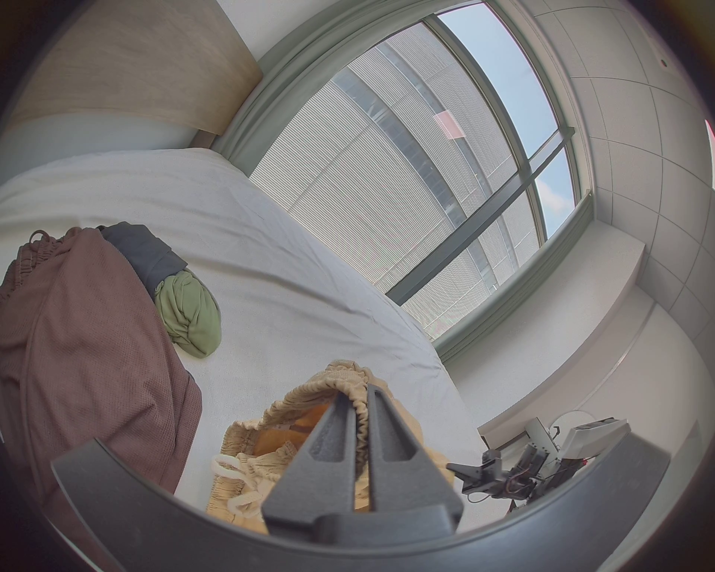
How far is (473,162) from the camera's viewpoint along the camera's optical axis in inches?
45.02

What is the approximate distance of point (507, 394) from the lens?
1.336 meters

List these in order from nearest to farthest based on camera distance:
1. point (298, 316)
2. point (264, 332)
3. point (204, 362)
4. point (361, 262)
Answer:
point (204, 362)
point (264, 332)
point (298, 316)
point (361, 262)

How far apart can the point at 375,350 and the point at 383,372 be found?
9.3cm

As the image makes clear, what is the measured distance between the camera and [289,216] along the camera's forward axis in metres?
0.976

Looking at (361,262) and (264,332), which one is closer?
(264,332)

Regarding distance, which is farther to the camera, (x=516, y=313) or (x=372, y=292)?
(x=516, y=313)

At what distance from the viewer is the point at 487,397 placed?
145.3cm

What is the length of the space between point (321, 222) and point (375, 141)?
61.5cm

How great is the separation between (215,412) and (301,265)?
1.807ft

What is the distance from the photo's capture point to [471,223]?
1.344 metres

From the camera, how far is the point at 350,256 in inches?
54.48

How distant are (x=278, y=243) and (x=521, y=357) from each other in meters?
2.166

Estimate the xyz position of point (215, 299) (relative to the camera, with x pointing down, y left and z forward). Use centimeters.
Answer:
(2.1, 23.4, 27.3)

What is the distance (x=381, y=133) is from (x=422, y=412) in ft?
4.668

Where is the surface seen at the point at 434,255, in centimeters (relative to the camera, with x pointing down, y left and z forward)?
(-24.4, -61.6, 145.8)

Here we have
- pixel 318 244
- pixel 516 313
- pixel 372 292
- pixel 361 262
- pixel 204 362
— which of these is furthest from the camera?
pixel 516 313

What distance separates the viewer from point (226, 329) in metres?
0.282

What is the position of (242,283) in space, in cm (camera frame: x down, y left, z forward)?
(-0.7, 25.0, 38.1)

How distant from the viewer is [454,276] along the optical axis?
152.2 cm

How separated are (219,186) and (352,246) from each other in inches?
36.11

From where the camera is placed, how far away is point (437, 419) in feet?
1.977
